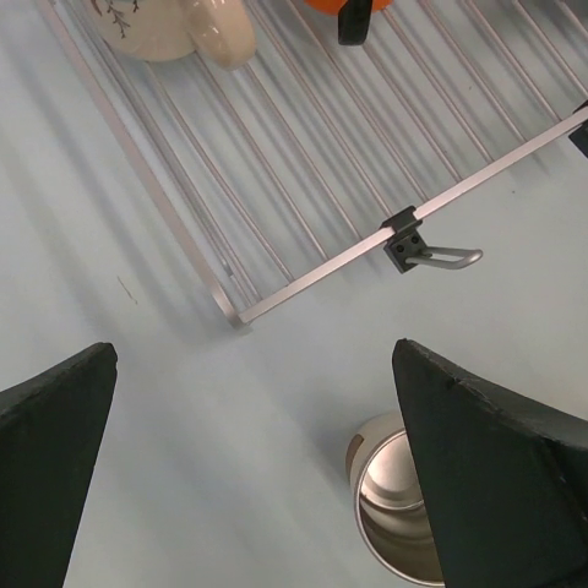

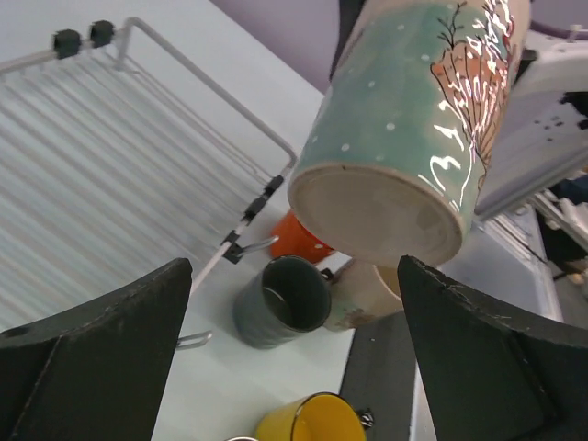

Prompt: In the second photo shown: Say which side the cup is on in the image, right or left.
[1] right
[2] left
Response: [1] right

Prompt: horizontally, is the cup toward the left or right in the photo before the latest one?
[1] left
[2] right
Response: [1] left

